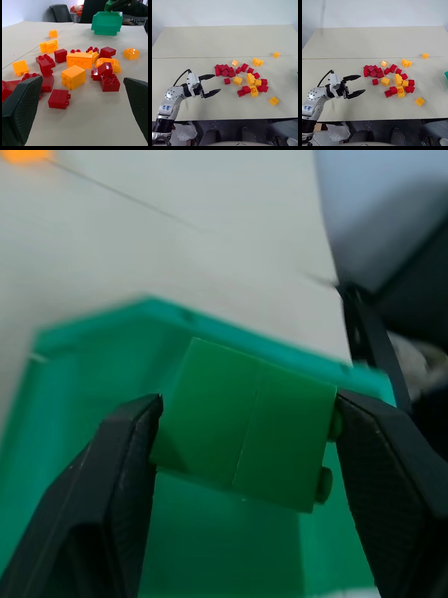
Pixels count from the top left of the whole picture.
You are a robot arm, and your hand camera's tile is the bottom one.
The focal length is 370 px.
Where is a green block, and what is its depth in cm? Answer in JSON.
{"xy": [247, 435], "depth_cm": 8.9}
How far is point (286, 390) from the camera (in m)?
0.093
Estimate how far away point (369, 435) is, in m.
0.076
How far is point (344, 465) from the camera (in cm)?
9.2
